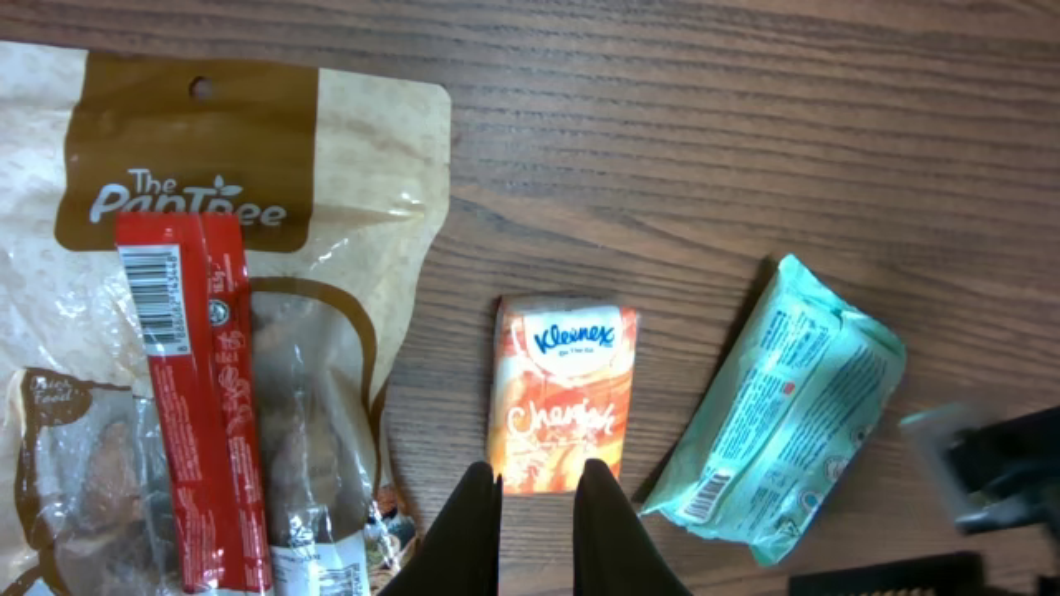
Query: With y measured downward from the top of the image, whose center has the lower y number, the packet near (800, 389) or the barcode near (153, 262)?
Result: The barcode
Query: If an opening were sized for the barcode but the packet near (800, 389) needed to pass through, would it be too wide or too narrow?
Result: Too narrow
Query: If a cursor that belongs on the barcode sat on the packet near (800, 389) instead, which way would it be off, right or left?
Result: Right
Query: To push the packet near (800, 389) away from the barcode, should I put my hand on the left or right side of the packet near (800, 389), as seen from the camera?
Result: Left
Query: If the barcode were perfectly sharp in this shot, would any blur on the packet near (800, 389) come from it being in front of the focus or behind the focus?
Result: Behind the focus
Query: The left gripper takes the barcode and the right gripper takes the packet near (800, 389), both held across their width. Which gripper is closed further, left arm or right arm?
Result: Left arm
